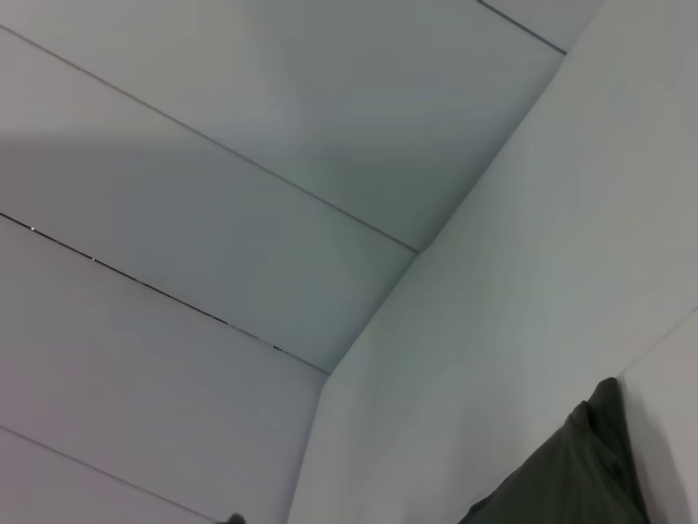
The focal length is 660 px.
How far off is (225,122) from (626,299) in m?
0.75

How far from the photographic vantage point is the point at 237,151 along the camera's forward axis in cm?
109.5

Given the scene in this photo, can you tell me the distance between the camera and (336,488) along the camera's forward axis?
0.93m

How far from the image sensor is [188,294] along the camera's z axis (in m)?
1.29

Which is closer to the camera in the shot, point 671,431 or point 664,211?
point 671,431

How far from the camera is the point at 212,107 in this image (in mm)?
1059

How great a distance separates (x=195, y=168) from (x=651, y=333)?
0.85 m

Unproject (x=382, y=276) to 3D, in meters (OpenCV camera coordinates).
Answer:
(0.048, 0.021, 1.192)

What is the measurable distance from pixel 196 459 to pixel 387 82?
682 millimetres

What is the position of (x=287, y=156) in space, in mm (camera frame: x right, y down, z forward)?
(-112, -178, 1085)

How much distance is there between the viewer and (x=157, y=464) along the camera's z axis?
107.0 cm

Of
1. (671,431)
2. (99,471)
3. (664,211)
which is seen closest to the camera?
(671,431)

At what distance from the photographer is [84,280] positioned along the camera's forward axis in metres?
1.24

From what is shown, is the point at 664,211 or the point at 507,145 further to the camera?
the point at 507,145

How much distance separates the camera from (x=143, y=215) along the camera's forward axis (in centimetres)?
120.0

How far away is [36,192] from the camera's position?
1.21 m

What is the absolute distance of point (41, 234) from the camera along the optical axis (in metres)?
1.26

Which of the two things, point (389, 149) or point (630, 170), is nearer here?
point (630, 170)

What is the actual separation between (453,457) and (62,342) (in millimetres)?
785

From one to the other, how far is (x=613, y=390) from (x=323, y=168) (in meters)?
0.72

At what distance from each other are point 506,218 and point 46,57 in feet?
2.52

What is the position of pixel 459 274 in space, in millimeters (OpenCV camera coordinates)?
(140, 13, 885)

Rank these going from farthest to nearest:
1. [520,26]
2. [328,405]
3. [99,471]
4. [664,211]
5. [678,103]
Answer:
[328,405] → [99,471] → [520,26] → [678,103] → [664,211]
